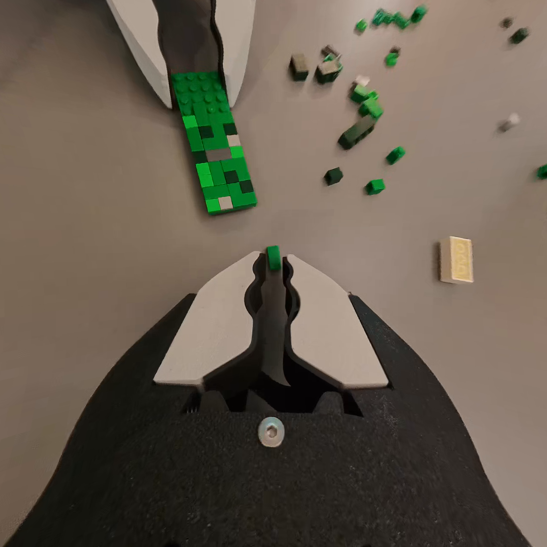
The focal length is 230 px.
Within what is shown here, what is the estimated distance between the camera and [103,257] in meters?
0.140

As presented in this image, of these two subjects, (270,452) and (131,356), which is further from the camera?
(131,356)

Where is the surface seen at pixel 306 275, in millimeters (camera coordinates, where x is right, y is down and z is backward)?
(15, 1, -106)

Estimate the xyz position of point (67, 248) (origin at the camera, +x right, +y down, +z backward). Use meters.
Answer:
(-0.124, -0.015, -0.138)

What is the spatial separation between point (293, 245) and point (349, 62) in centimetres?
17.3

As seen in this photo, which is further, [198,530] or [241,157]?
[241,157]

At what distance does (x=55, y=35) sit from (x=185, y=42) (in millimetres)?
87

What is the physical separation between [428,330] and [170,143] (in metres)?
0.225

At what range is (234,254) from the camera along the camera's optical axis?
0.501 ft

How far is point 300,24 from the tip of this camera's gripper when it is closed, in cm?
21.1

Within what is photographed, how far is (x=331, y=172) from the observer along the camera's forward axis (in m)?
0.165

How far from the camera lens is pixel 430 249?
0.175 meters

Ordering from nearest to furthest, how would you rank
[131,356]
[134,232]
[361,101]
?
[131,356] < [134,232] < [361,101]

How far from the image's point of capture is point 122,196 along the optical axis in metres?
0.148

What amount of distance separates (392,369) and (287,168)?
15.0 centimetres

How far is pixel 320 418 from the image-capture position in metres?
0.052

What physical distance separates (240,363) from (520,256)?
0.244 meters

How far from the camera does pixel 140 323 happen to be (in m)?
0.137

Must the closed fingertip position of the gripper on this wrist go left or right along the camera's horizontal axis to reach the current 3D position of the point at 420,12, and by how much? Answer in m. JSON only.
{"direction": "right", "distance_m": 0.133}

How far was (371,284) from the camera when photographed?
0.163m

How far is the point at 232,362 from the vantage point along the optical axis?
6.7 cm

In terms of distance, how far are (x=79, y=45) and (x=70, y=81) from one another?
0.030m

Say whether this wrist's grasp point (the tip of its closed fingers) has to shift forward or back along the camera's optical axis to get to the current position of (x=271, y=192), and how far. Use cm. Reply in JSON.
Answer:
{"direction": "forward", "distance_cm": 2.1}

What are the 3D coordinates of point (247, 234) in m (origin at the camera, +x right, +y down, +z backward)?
(-0.018, -0.027, -0.156)

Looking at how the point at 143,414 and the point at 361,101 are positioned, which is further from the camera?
the point at 361,101

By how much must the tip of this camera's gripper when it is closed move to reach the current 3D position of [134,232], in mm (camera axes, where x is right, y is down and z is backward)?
(-88, -17, -2)

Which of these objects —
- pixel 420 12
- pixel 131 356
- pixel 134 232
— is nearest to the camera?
pixel 131 356
